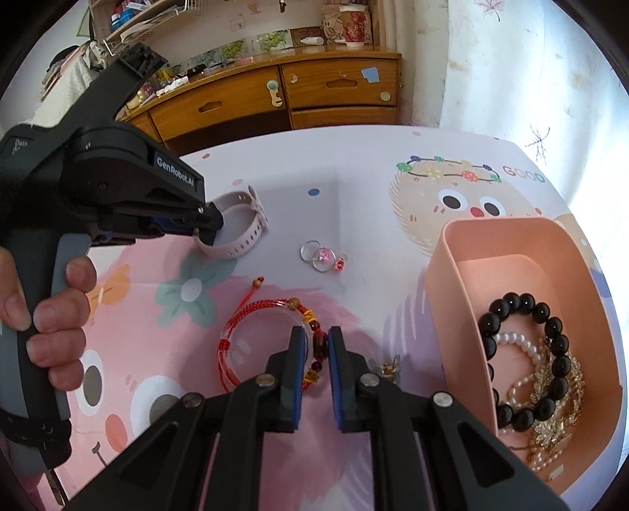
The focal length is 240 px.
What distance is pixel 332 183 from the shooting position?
0.716 ft

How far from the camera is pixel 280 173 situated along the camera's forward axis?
23.9 centimetres

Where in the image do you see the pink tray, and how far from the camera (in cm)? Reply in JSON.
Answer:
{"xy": [456, 275], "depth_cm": 10.2}

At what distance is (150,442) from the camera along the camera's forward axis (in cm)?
4.2

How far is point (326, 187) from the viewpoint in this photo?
21.7cm

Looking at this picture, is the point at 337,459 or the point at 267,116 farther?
the point at 267,116

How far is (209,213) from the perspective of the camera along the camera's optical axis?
17.1 centimetres

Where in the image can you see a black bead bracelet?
(523, 302)

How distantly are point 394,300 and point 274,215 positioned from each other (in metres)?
0.122

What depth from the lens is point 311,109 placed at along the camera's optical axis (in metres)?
0.622

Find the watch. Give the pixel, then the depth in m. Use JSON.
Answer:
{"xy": [246, 244], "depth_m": 0.183}

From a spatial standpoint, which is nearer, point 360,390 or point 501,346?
point 360,390

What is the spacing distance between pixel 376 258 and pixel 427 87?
49.4 cm

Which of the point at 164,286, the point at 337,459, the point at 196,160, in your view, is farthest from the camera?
the point at 196,160

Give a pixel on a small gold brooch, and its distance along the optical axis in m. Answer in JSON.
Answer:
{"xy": [388, 370], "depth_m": 0.123}

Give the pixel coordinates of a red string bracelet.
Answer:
[249,308]

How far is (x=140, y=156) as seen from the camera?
69 millimetres

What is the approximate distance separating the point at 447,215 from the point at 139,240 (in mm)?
318

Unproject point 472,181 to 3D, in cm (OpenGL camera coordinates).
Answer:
(16.7, 9.5, -20.4)

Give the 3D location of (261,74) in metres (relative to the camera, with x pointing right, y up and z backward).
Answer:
(-0.157, 0.567, -0.512)

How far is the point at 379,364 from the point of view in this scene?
12.9 cm
